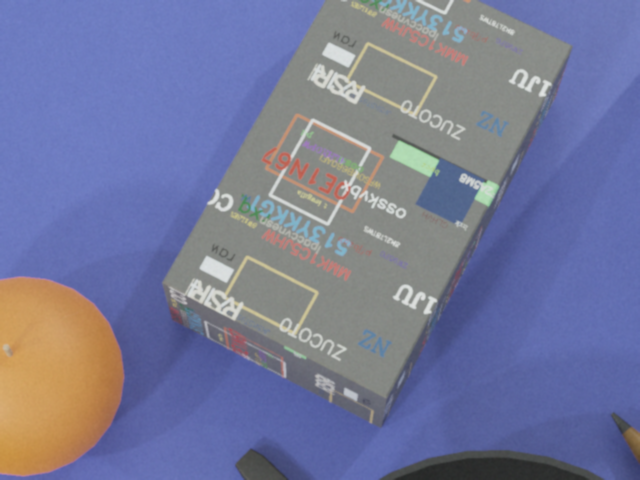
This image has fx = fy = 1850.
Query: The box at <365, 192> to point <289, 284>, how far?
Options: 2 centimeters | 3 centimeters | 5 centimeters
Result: 5 centimeters
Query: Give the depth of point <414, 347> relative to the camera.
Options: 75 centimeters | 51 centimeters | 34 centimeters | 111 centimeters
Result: 75 centimeters
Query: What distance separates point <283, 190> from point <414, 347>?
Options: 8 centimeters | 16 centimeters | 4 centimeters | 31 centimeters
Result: 8 centimeters
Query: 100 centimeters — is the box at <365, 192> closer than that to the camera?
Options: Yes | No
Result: Yes
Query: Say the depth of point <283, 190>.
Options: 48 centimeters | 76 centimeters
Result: 76 centimeters
